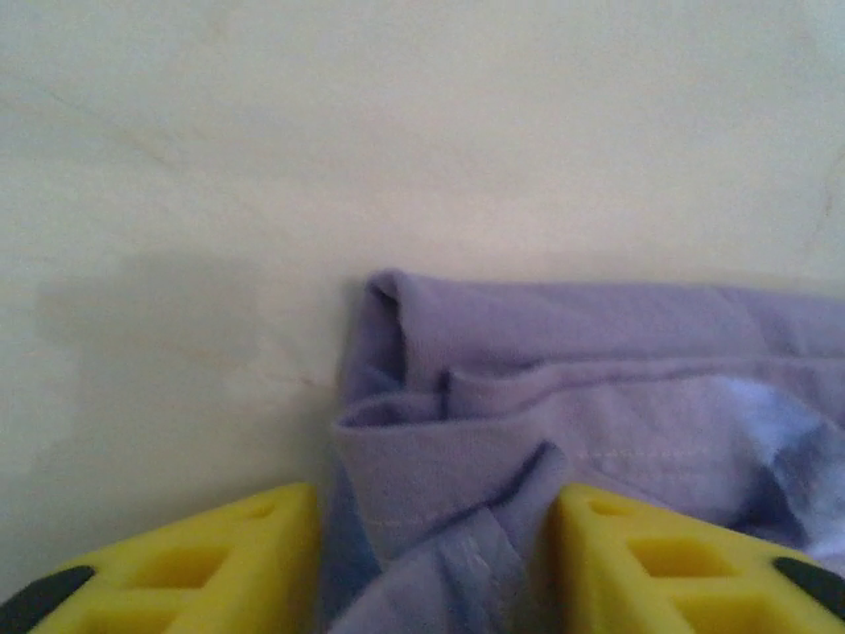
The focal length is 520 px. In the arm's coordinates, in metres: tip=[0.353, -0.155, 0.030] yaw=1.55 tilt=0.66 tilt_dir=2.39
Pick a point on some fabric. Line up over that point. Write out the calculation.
Fabric: pixel (435, 477)
Spot straight below the gripper: (431, 509)
Offset right in the image ≈ -0.005 m
Offset up in the image ≈ 0.010 m
Image right, in the arm's axes = (cos(yaw), sin(yaw)) = (cos(1.55), sin(1.55)) = (0.021, 1.000)
Image up, in the arm's axes = (-sin(yaw), cos(yaw)) = (-1.000, 0.021)
Move = offset right × image right + offset up × image up = -0.005 × (0.021, 1.000) + 0.010 × (-1.000, 0.021) = (-0.010, -0.005) m
Goal = tip + move = (0.353, -0.155) + (-0.010, -0.005) = (0.343, -0.160) m
Distance to move = √((-0.010)² + (-0.005)²) = 0.011 m
Lined up before moving (within 0.02 m)? 0.011 < 0.02, so yes
